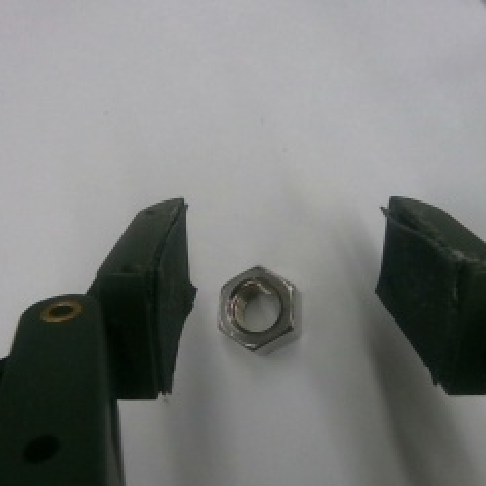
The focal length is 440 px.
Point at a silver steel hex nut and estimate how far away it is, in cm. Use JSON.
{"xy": [256, 282], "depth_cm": 11.8}
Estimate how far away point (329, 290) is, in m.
0.12
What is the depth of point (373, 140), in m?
0.14
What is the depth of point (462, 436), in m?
0.10
